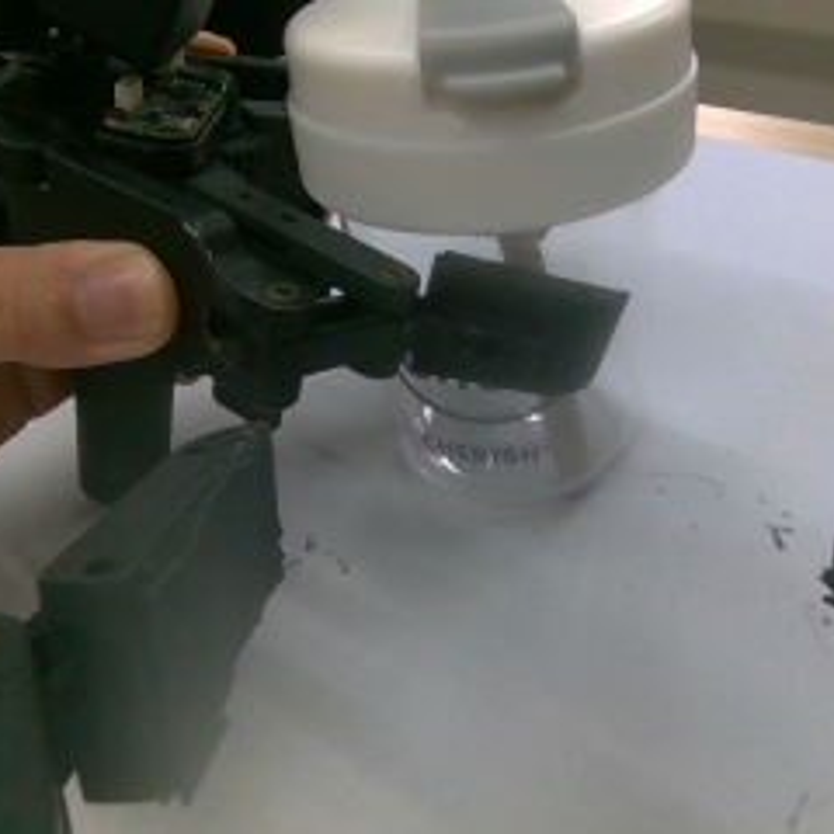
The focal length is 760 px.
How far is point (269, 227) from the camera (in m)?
0.13
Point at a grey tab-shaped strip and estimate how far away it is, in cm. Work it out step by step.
Location: (498, 43)
Edge pixels: (422, 50), (578, 50)
Size in pixels = 578 - 422 = 156 px
Real size ≈ 2.4 cm
Depth = focal length * real size / size in pixels = 760 * 2.4 / 156 = 11.7 cm
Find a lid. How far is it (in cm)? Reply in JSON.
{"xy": [491, 116], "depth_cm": 12.1}
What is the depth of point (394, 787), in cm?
14.6
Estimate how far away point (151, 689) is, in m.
0.07
